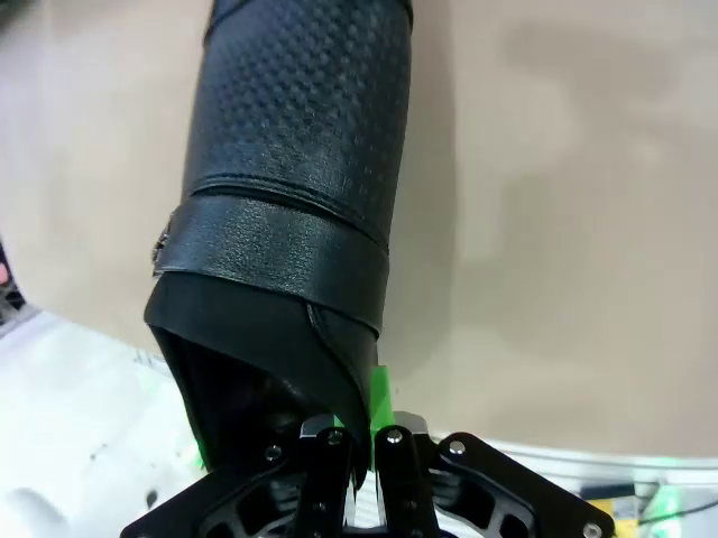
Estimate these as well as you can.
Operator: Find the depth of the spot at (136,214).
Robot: 27.5cm
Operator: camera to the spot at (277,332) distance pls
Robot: 9.6cm
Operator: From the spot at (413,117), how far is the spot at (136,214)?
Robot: 22.1cm
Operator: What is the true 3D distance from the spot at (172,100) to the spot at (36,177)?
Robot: 24.9cm
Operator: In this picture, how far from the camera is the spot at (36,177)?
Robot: 32.3cm
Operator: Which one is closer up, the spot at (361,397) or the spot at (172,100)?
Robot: The spot at (361,397)
